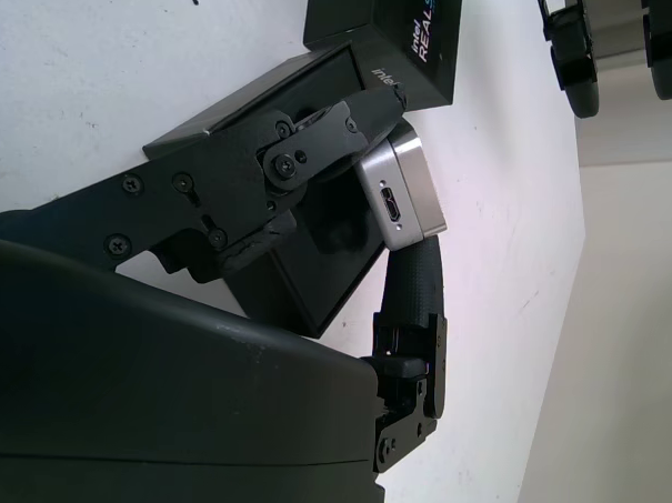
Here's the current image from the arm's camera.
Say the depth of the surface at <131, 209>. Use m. 0.072
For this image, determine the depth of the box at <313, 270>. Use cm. 17.0
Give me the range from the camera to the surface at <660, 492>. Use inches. 24.3
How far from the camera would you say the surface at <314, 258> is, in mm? 171
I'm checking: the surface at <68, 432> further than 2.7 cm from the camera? Yes.
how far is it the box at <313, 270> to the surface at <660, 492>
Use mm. 741
